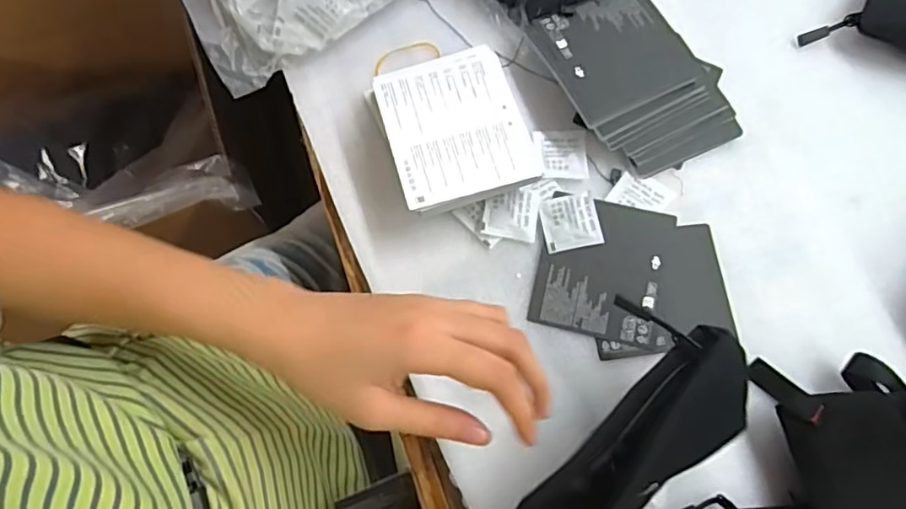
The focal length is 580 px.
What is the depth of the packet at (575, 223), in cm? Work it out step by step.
Edge pixels: (541, 227), (597, 215)
Actual size ≈ 4.1 cm
Apparent size = √((597 − 541)² + (227 − 215)²) = 57 px
Distance = focal length × actual size ÷ apparent size = 580 × 4.1 ÷ 57 = 41.7 cm
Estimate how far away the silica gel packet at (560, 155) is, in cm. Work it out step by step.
Edge pixels: (532, 138), (585, 138)
Actual size ≈ 4.0 cm
Apparent size = 585 − 532 = 53 px
Distance = focal length × actual size ÷ apparent size = 580 × 4.0 ÷ 53 = 43.8 cm
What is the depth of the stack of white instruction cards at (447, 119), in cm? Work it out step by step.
Edge pixels: (435, 58), (479, 201)
Actual size ≈ 10.8 cm
Apparent size = √((479 − 435)² + (201 − 58)²) = 150 px
Distance = focal length × actual size ÷ apparent size = 580 × 10.8 ÷ 150 = 41.8 cm
